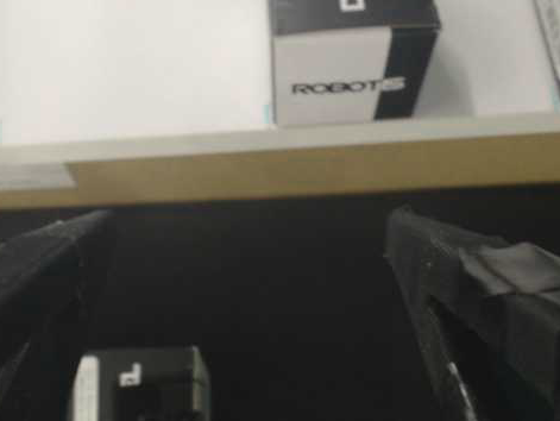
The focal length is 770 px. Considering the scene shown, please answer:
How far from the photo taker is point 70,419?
282 mm

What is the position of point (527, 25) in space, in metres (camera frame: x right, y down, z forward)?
(0.087, -0.066, 0.278)

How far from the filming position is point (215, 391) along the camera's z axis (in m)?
0.335

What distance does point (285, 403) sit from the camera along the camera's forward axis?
1.093 feet

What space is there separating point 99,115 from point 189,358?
0.317ft

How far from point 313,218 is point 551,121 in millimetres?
127

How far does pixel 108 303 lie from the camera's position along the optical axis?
35.1cm

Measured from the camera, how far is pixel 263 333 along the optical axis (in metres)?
0.346

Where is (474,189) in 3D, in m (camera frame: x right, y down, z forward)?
(0.093, -0.010, 0.375)

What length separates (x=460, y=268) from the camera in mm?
121

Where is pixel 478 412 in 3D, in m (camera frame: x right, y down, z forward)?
(0.034, 0.034, 0.133)

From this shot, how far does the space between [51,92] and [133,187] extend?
0.077 m

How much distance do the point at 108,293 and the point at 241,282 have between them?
0.062 metres

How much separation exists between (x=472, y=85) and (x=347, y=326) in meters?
0.128

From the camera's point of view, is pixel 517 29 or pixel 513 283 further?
pixel 517 29

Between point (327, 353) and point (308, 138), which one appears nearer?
point (308, 138)

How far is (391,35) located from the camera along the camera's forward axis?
217 mm

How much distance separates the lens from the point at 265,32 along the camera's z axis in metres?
0.289

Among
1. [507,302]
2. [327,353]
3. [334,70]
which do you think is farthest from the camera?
[327,353]

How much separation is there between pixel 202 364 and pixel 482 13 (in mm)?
172

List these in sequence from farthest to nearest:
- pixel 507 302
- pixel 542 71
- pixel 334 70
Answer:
pixel 542 71 > pixel 334 70 > pixel 507 302

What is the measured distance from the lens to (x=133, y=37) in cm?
29.1

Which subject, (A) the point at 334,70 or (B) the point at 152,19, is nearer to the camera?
(A) the point at 334,70
